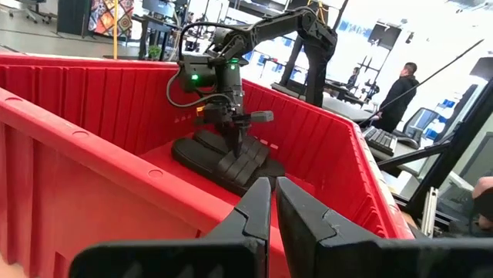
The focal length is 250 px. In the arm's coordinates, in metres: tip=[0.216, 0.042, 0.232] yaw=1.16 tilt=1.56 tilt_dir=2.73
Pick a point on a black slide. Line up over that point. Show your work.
Black slide: pixel (233, 172)
Spot straight below the gripper: (244, 247)
Error right in the image ≈ 0.022 m, after correcting for the viewing angle (in raw pixels, the point is left of the landing spot)
Error up in the image ≈ 0.378 m
Image right, in the arm's axes = (cos(yaw), sin(yaw)) = (cos(1.16), sin(1.16)) = (0.399, 0.917)
Image up, in the arm's axes = (-sin(yaw), cos(yaw)) = (-0.917, 0.399)
Move = error right × image right + error up × image up = 0.022 × (0.399, 0.917) + 0.378 × (-0.917, 0.399) = (-0.338, 0.171) m
Target = tip + move = (0.216, 0.042) + (-0.338, 0.171) = (-0.122, 0.213) m
Length of the move = √((-0.338)² + 0.171²) = 0.379 m
Lined up before moving (within 0.02 m)? 0.379 ≥ 0.02, so no
